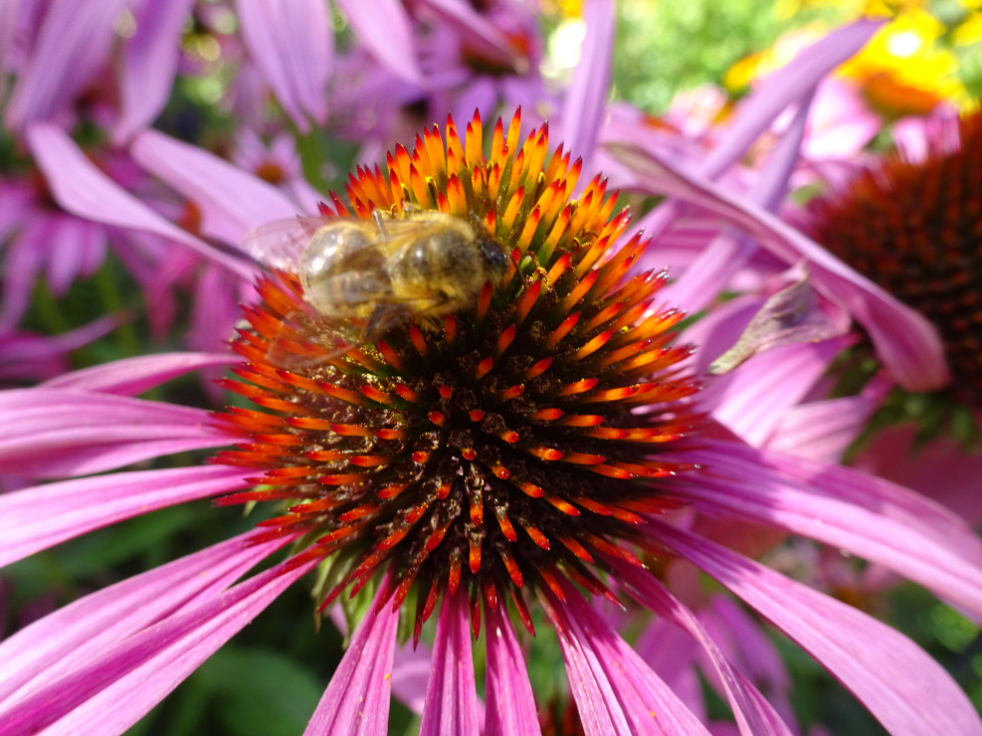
How far away does the pink petal @ (826, 269) sit from the point where this was shot?

Maybe 3 inches.

From the camera, how far is the honeybee?

I'd say 2 inches.

Edge to edge, how wide is the spiky flower cone @ (471, 393)?

About 1 inch across.

